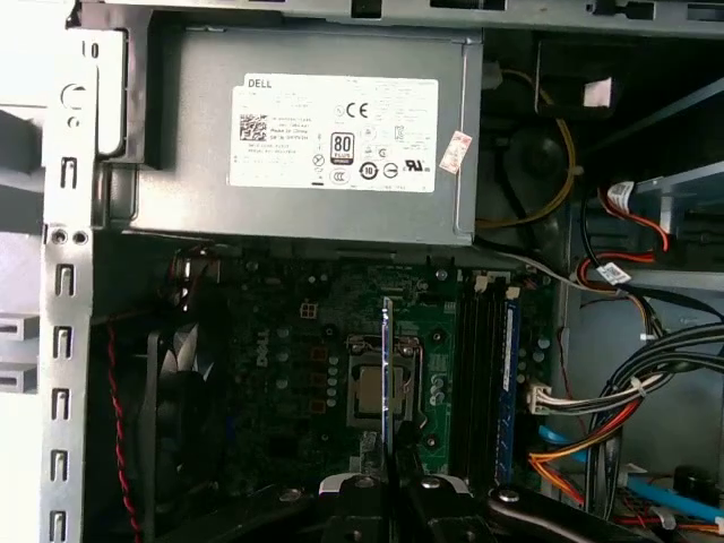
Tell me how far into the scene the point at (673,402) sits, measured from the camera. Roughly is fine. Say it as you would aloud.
Thirty-four centimetres

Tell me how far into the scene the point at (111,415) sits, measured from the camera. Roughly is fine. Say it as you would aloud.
Seventeen centimetres

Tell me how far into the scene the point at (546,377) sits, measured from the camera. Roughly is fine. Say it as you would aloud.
Thirty-one centimetres

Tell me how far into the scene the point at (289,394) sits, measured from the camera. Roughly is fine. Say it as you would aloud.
Thirty-one centimetres

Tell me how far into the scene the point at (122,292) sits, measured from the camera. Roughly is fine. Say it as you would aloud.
Nineteen centimetres

